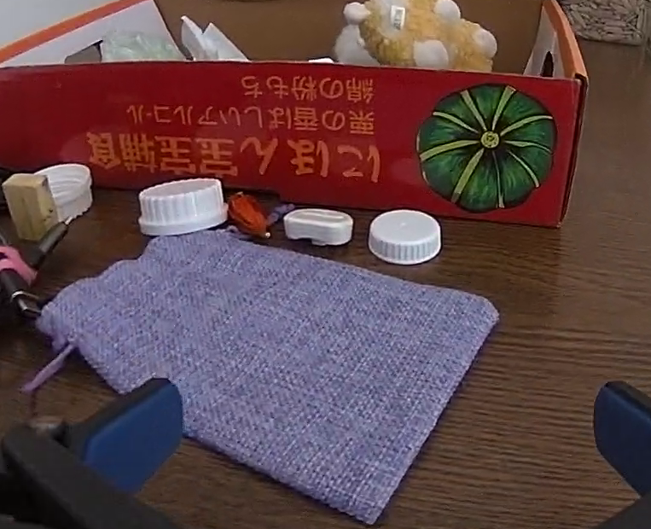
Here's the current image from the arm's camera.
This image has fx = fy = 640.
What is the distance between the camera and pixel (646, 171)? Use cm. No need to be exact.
32
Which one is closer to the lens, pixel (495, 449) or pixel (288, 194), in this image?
pixel (495, 449)
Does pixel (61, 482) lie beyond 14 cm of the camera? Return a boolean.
False
